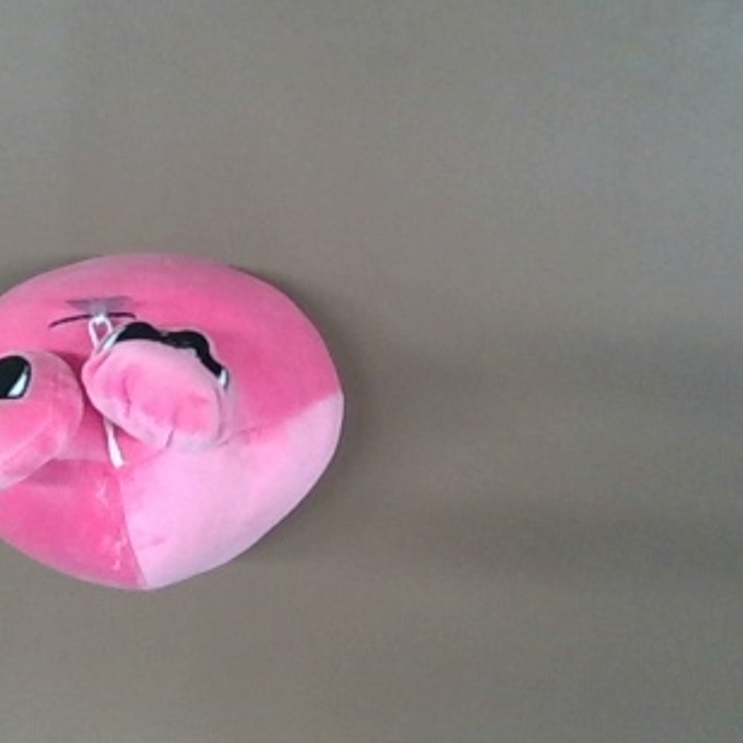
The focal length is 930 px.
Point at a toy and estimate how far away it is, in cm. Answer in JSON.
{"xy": [138, 409], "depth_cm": 31.6}
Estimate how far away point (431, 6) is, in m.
0.431
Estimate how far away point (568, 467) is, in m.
0.501
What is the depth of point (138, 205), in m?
0.468
